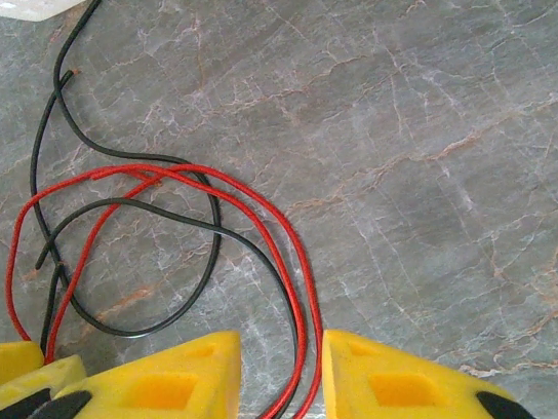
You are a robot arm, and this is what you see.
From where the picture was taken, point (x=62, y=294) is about 232 mm away.
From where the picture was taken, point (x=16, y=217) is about 244 mm away.
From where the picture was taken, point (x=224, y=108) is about 200 mm away.
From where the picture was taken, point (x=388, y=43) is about 174 mm away.
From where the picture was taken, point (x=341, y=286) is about 180 mm away.
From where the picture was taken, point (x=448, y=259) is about 165 mm away.
